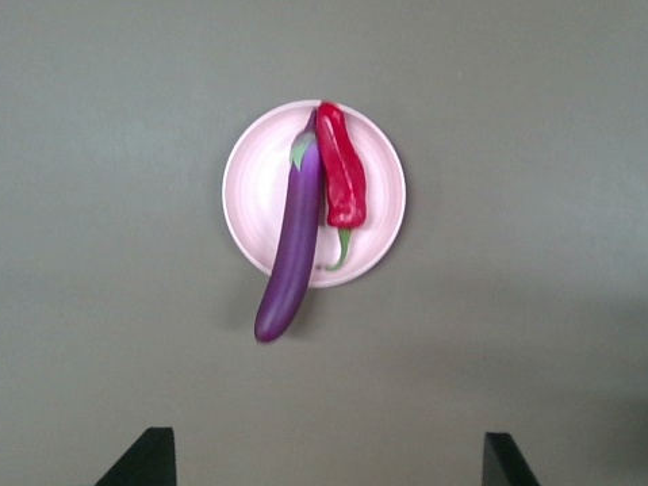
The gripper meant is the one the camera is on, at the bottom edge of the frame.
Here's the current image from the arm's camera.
Prompt: Along the approach vector, what's the offset from the TCP to the purple eggplant at (296, 245)? [meters]
Response: 0.381

Prompt: How distant is the red chili at (345, 171) from the gripper fingertips? [meters]
Response: 0.418

Prompt: From the gripper's perspective, how far above or below its aim is the purple eggplant at (296, 245)? [meters] Use signs: + is up.
Response: 0.048

Prompt: Is the purple eggplant at (296, 245) left or right of the gripper, and by how much? [meters] Positive means right.
Response: -0.058

